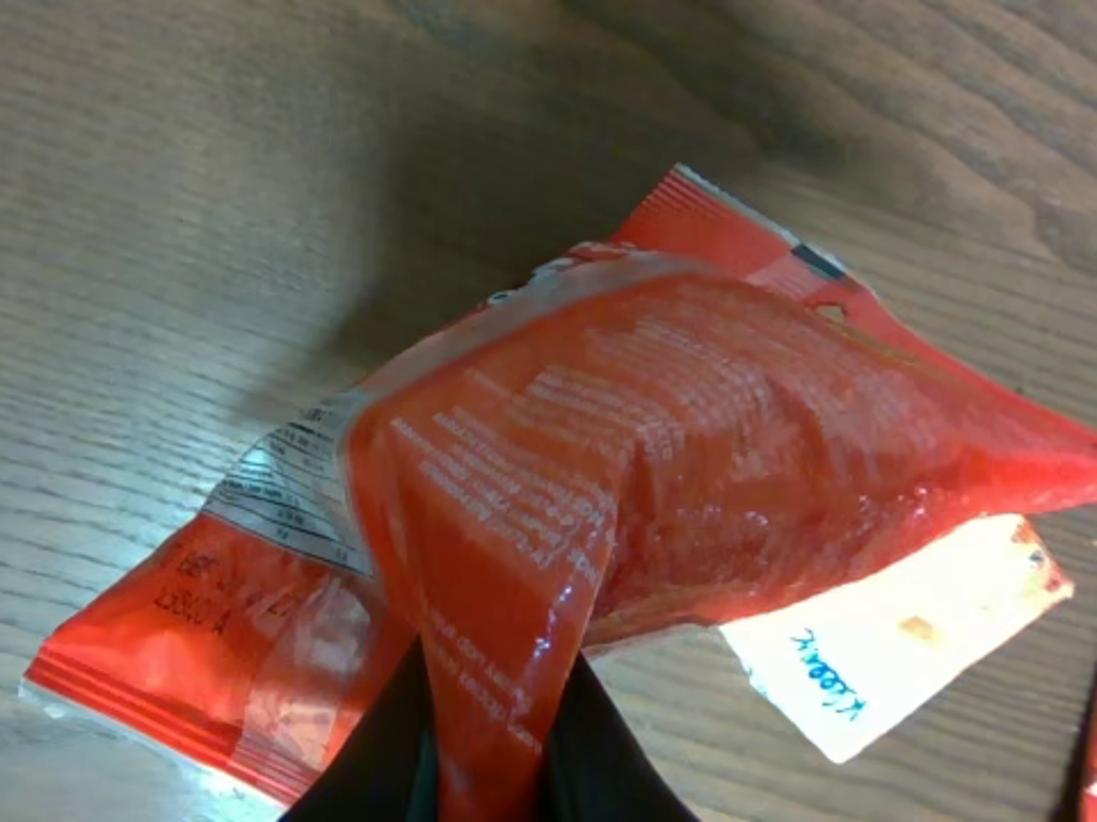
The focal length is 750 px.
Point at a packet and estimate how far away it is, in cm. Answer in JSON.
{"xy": [849, 654], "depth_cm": 17.7}
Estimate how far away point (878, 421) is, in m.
0.101
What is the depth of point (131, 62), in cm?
16.1
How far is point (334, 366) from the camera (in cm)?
17.7
